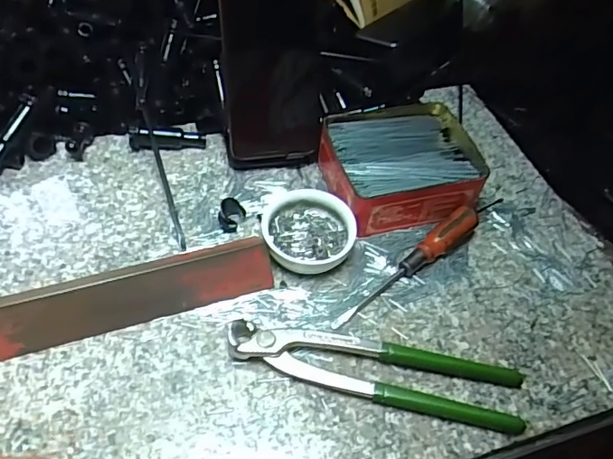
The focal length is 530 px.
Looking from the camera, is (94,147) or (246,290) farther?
(94,147)

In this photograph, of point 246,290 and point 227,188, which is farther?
point 227,188

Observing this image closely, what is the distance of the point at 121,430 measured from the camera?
1.080 ft

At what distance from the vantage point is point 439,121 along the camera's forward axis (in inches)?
19.46

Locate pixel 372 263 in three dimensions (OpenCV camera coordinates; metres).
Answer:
(0.053, 0.027, 0.425)

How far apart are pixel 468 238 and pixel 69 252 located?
32.5 cm

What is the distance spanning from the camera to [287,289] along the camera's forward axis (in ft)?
1.324

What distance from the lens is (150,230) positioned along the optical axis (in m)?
0.428

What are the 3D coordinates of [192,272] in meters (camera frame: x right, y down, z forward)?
(-0.083, 0.031, 0.382)

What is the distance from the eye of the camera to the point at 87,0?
0.494 m

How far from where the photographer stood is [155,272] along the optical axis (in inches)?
14.82

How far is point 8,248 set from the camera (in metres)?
0.406

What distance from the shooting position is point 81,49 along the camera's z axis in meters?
0.477

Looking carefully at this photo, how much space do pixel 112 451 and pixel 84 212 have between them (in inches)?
7.80

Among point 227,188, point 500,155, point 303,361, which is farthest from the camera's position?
point 500,155

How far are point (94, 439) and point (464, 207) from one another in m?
0.324

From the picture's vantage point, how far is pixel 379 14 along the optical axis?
1.803 ft

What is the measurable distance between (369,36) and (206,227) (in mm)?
252

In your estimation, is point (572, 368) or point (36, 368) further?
point (572, 368)

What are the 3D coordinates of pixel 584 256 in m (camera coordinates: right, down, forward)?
(0.238, 0.023, 0.452)

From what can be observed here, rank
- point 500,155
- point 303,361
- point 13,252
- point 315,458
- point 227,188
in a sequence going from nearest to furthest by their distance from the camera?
point 315,458
point 303,361
point 13,252
point 227,188
point 500,155

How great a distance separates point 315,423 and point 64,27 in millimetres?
404

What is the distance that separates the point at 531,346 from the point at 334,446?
16.8 cm
